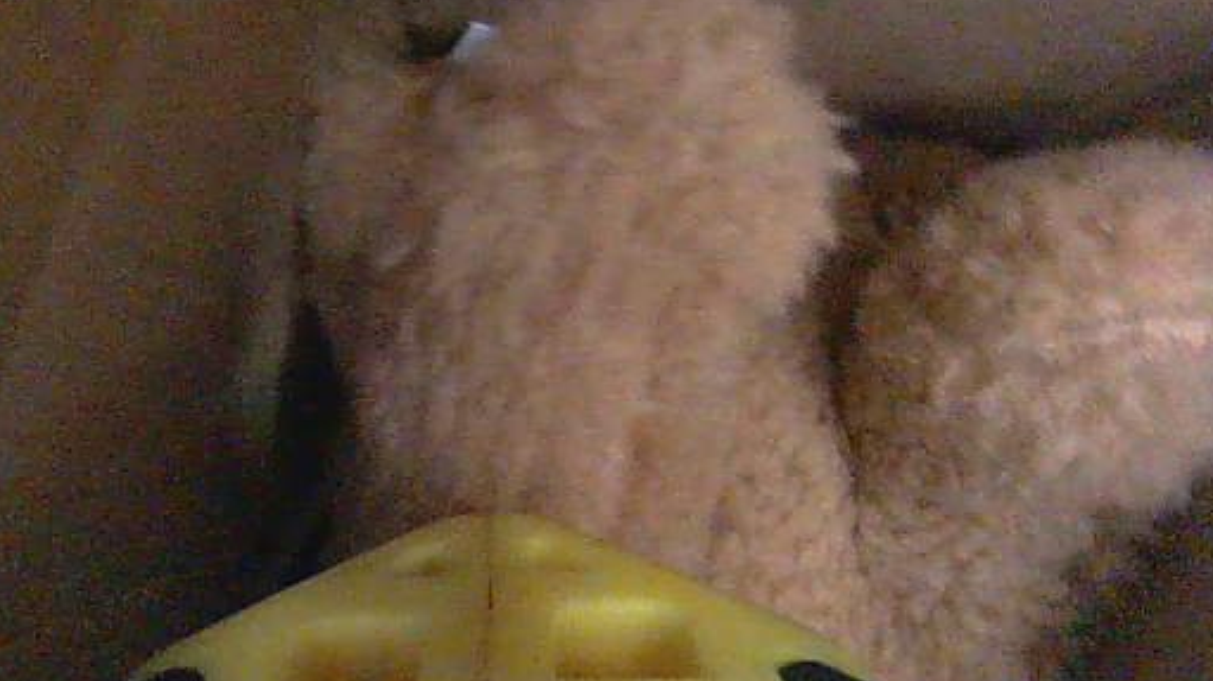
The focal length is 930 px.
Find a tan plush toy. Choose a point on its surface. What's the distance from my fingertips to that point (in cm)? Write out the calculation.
Where the fingertips would meet: pixel (488, 563), depth ≈ 9.3 cm
Tan plush toy: pixel (893, 395), depth ≈ 11.6 cm
Ahead = object depth - fingertip depth = 11.6 - 9.3 = 2.3 cm
Right of the fingertips ≈ 5.1 cm
Down from the fingertips ≈ -1.2 cm
Distance = √(ahead² + right² + down²) = √(2.3² + 5.1² + (-1.2)²) = 5.7 cm
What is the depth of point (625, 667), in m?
0.07
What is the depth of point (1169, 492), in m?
0.10
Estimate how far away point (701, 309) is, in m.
0.10
